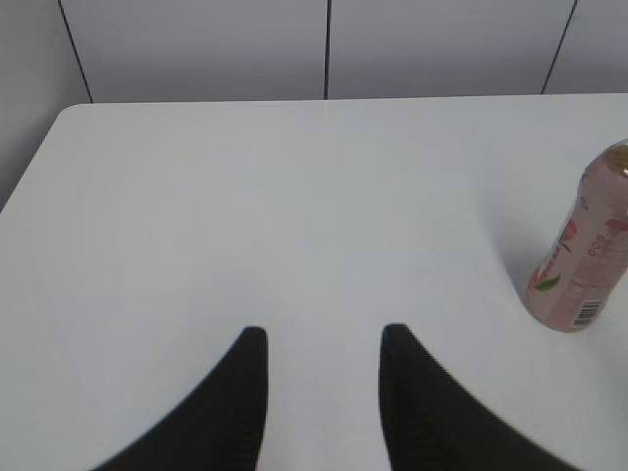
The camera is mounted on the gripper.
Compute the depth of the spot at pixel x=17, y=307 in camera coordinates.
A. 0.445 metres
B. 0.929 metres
A
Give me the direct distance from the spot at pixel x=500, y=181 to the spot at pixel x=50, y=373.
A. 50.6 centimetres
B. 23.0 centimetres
A
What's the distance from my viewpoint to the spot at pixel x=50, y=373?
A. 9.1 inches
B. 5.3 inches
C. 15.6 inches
C
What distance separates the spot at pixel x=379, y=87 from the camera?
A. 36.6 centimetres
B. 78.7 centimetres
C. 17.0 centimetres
B
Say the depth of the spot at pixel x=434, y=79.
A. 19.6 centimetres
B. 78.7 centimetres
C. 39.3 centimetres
B
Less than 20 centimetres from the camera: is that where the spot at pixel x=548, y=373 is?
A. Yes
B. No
B
